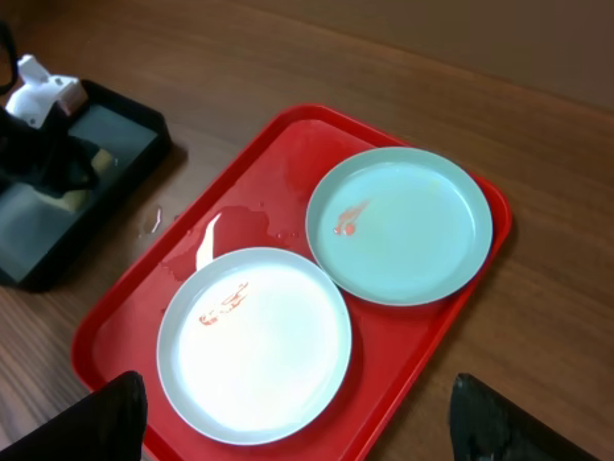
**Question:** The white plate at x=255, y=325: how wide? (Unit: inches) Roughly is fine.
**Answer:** 7 in

